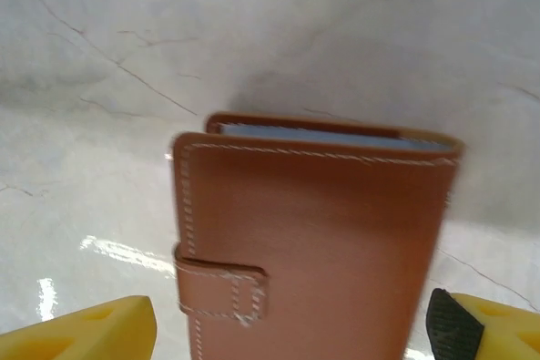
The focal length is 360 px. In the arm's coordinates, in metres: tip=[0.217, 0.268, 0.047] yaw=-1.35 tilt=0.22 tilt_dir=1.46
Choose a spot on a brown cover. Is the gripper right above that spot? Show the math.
Brown cover: at (304, 252)
Going straight down, the gripper lands at: (303, 276)
Error right in the picture ≈ 0.000 m
Error up in the picture ≈ 0.008 m
Picture right, in the arm's axes = (cos(yaw), sin(yaw)) = (cos(-1.35), sin(-1.35)) = (0.219, -0.976)
Picture up, in the arm's axes = (-sin(yaw), cos(yaw)) = (0.976, 0.219)
Move = error right * picture right + error up * picture up = 0.000 * (0.219, -0.976) + 0.008 * (0.976, 0.219) = (0.008, 0.002) m
New position = tip + move = (0.217, 0.268) + (0.008, 0.002) = (0.225, 0.270) m
Distance to move = sqrt(0.008^2 + 0.002^2) = 0.008 m
Lined up (within 0.02 m)? 0.008 < 0.02, so yes
